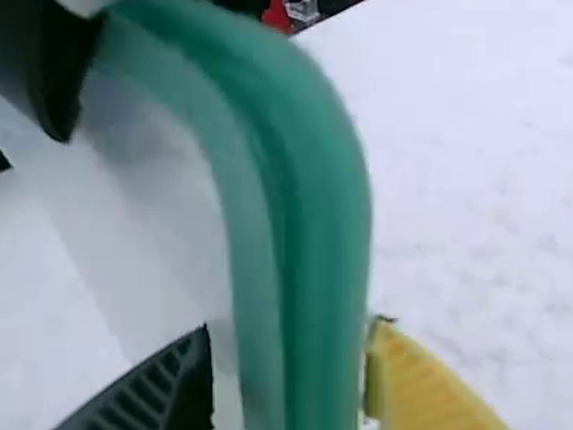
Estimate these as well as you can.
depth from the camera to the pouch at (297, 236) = 4.5 inches
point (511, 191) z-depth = 14.7 inches
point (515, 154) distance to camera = 15.5 inches
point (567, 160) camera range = 15.1 inches
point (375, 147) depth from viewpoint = 16.7 inches
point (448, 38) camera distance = 20.2 inches
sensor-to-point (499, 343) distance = 11.7 inches
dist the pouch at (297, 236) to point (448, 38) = 17.3 inches
